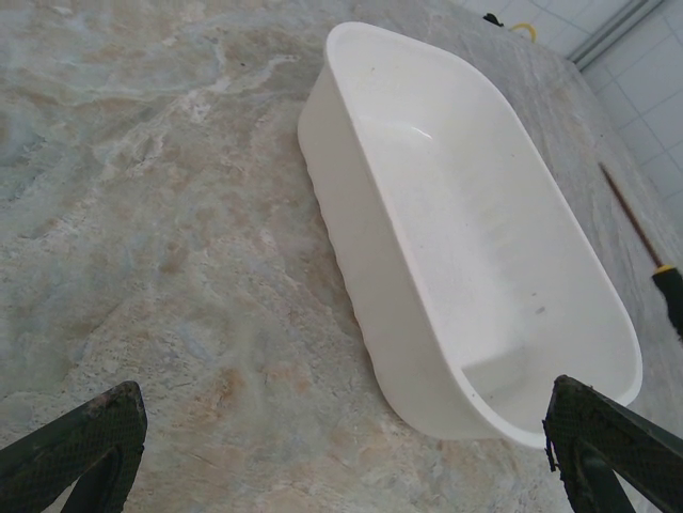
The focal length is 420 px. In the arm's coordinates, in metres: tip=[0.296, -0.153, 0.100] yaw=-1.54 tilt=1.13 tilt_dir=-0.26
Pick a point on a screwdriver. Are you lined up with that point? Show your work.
Screwdriver: pixel (667, 278)
Going straight down, the gripper lands at: (219, 453)
Error right in the image ≈ 0.293 m
Error up in the image ≈ 0.129 m
Image right, in the arm's axes = (cos(yaw), sin(yaw)) = (cos(-1.54), sin(-1.54)) = (0.031, -1.000)
Image up, in the arm's axes = (-sin(yaw), cos(yaw)) = (1.000, 0.031)
Move = error right × image right + error up × image up = 0.293 × (0.031, -1.000) + 0.129 × (1.000, 0.031) = (0.138, -0.289) m
New position = tip + move = (0.296, -0.153) + (0.138, -0.289) = (0.434, -0.442) m
Length of the move = √(0.138² + (-0.289)²) = 0.320 m
Lined up (within 0.02 m)? 0.320 ≥ 0.02, so no
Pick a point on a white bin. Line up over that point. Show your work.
White bin: pixel (485, 298)
Going straight down, the gripper lands at: (219, 453)
Error right in the image ≈ 0.168 m
Error up in the image ≈ 0.110 m
Image right, in the arm's axes = (cos(yaw), sin(yaw)) = (cos(-1.54), sin(-1.54)) = (0.031, -1.000)
Image up, in the arm's axes = (-sin(yaw), cos(yaw)) = (1.000, 0.031)
Move = error right × image right + error up × image up = 0.168 × (0.031, -1.000) + 0.110 × (1.000, 0.031) = (0.115, -0.165) m
New position = tip + move = (0.296, -0.153) + (0.115, -0.165) = (0.411, -0.318) m
Length of the move = √(0.115² + (-0.165)²) = 0.201 m
Lined up already (within 0.02 m)? 0.201 ≥ 0.02, so no
